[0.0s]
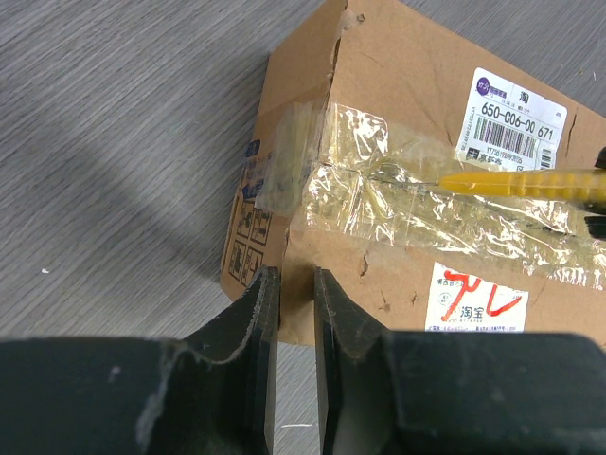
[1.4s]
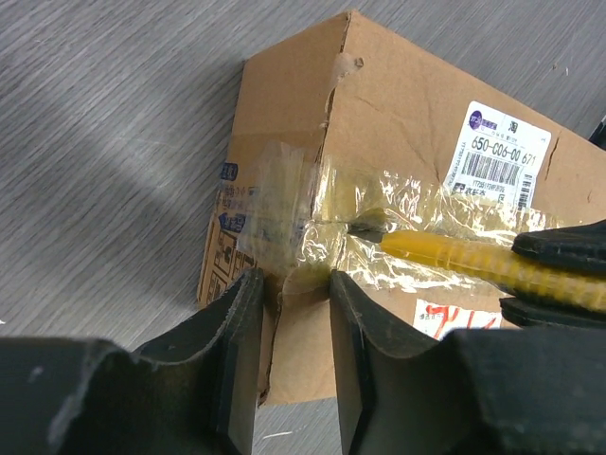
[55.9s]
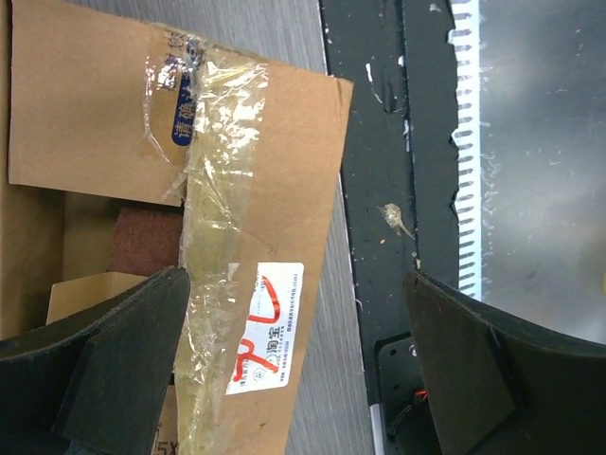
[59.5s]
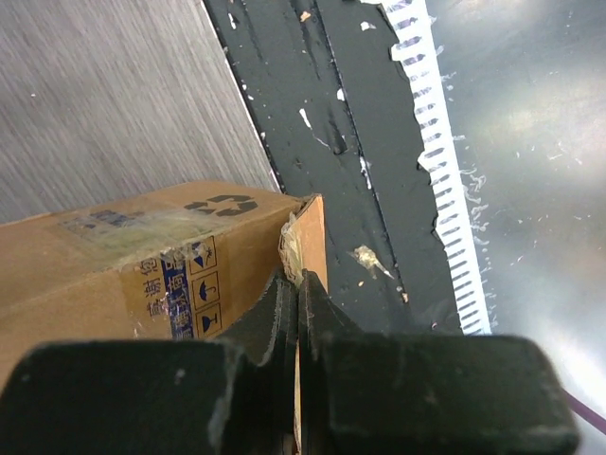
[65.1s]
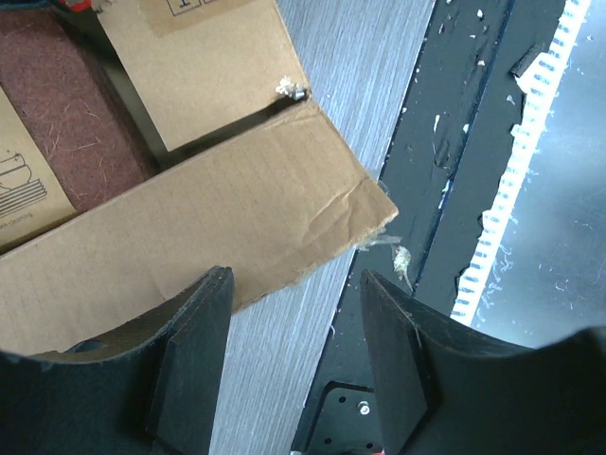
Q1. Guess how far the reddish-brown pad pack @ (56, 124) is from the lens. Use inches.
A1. 7 inches.

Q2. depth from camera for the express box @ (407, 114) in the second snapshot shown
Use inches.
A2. 6 inches.

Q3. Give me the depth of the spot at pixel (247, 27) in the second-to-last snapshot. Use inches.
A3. 8 inches.

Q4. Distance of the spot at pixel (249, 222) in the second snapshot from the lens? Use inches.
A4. 7 inches.

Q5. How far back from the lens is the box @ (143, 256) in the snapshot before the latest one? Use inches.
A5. 5 inches.

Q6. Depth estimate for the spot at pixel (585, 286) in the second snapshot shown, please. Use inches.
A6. 4 inches.

